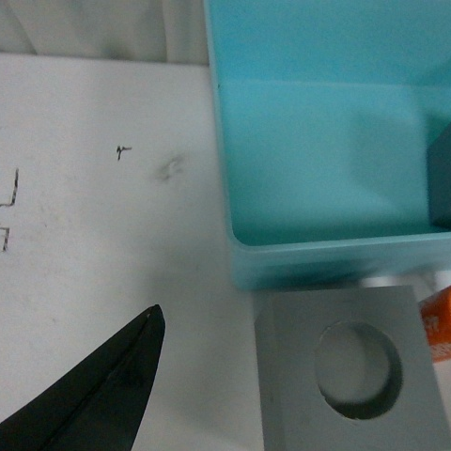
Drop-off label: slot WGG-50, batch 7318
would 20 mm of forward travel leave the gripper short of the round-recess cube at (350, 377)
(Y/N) Y
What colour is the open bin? The open bin is light blue, close to turquoise.
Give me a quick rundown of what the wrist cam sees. There's an open plastic bin at the upper right, with a block that has a round hole just in front of it and part of an orange item at the right edge. A dark gripper finger pokes in from the lower left, and the left side of the table is mostly clear apart from a few black marks.
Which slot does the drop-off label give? The label gives slot WGG-50.
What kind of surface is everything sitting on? A white, slightly scuffed tabletop with black marks
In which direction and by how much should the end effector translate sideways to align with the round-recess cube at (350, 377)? right: 32 mm
